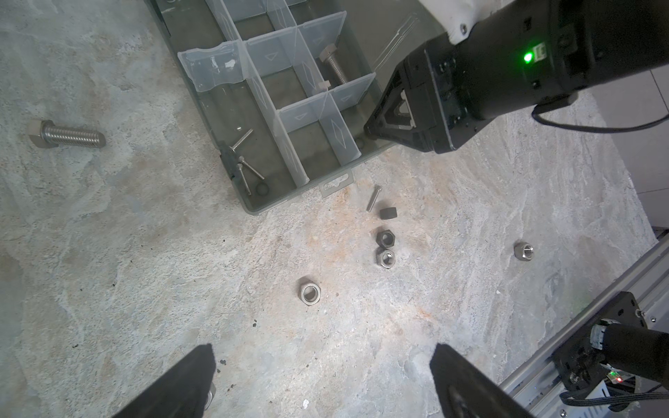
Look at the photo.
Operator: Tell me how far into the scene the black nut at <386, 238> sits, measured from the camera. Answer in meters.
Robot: 0.306 m
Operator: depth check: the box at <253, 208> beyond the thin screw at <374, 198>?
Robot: no
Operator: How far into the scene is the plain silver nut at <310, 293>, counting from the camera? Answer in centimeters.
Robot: 27.4 cm
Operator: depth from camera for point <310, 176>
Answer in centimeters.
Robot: 29.0 cm
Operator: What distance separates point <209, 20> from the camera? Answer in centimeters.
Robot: 28.0 cm
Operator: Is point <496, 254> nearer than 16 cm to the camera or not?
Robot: no
